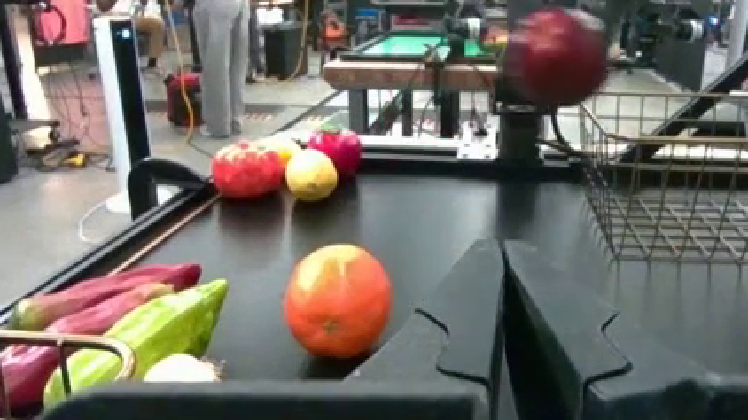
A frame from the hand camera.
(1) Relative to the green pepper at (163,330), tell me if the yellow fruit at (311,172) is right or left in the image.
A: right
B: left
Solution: A
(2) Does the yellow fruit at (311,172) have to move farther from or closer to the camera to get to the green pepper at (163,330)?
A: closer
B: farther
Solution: A
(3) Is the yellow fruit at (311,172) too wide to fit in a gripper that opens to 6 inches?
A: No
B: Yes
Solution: A
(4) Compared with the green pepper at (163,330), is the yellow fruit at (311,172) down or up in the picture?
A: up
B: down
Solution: A
